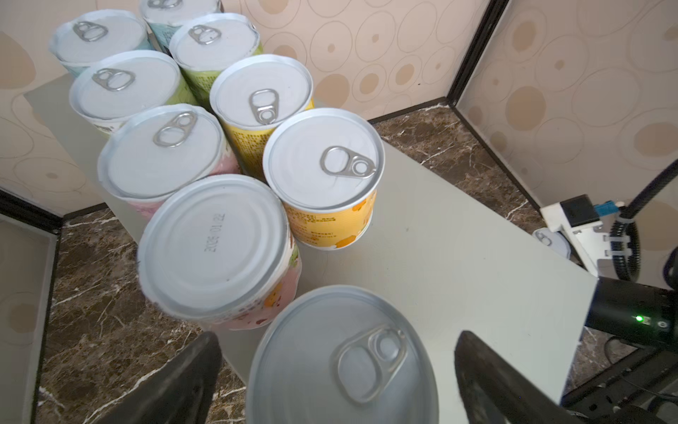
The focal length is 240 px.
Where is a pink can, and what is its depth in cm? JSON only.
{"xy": [170, 147], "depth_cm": 15.2}
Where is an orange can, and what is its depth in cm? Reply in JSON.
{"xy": [323, 152], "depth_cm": 15.0}
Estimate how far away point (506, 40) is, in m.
0.616
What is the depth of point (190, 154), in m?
0.150
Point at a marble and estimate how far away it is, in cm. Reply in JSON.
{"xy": [111, 339], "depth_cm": 47.1}
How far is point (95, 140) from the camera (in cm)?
23.4
